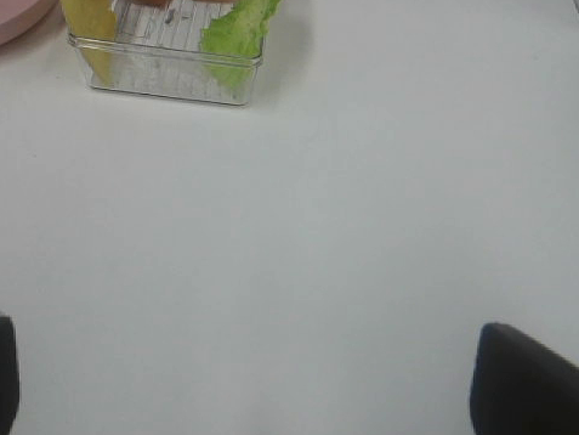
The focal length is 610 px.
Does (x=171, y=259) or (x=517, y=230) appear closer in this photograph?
(x=171, y=259)

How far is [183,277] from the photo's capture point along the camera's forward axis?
14.13 inches

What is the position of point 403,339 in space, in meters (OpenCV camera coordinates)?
(0.065, 0.070, 0.357)

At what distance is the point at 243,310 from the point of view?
353 mm

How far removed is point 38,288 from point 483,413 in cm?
28.7

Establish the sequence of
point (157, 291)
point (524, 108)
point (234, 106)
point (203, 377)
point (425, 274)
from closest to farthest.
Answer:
point (203, 377) → point (157, 291) → point (425, 274) → point (234, 106) → point (524, 108)

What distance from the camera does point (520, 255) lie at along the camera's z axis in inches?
15.85

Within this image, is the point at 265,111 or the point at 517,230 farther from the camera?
the point at 265,111

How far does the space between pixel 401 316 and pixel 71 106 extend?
266 mm

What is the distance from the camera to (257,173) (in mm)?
411

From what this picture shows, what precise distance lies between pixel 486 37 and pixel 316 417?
1.178 feet

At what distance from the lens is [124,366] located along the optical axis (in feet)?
1.066

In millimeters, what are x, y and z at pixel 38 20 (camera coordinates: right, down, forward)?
(-191, -150, 450)

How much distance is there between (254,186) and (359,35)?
0.183 m

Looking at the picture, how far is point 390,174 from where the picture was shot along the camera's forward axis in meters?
0.426

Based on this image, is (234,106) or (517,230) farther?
(234,106)

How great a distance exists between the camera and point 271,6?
421 millimetres

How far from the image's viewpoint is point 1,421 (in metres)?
0.109

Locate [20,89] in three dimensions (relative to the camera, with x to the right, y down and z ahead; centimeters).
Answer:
(-19.3, -9.2, 42.4)

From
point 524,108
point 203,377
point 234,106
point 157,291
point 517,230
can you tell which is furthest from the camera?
point 524,108

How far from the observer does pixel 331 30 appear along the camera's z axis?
1.653ft

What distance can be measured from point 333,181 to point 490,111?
14.8 centimetres

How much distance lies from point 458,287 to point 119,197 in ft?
0.721
